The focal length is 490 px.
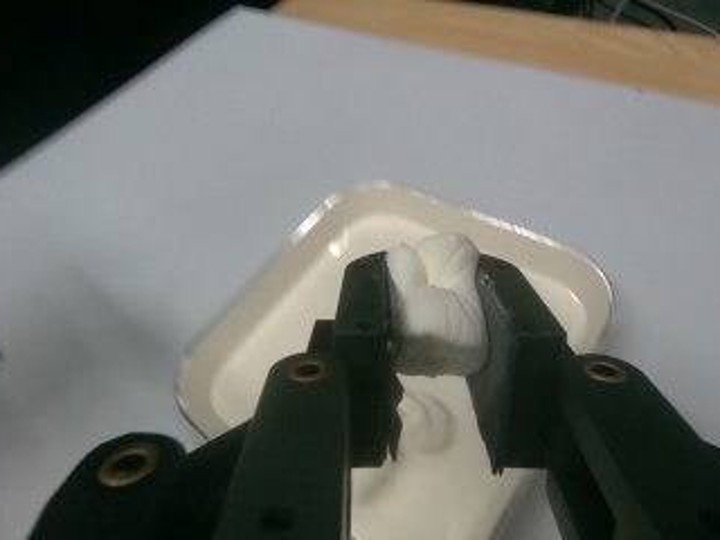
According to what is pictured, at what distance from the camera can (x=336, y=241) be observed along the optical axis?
26.6 cm

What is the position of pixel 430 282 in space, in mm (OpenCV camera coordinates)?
(15, 3, 104)

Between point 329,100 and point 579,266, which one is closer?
point 579,266

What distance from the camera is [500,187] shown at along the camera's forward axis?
262 mm

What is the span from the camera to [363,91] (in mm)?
353

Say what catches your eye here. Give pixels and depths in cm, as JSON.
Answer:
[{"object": "white dumpling", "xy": [442, 307], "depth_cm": 9.2}, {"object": "white tray", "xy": [577, 280], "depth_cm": 20.5}]

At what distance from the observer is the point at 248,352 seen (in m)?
0.238

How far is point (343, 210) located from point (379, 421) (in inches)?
7.67

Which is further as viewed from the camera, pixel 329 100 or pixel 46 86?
pixel 46 86

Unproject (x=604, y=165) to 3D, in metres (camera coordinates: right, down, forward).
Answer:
(0.129, -0.055, 0.253)

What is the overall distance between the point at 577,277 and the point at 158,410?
7.86 inches

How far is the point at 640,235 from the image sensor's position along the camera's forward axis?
222mm

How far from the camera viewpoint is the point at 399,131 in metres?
0.314

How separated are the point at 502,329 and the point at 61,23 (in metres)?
1.057

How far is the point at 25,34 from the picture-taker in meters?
0.844

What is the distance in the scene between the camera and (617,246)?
0.221 meters

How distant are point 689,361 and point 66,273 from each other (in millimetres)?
340

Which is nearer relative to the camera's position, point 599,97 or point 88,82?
point 599,97
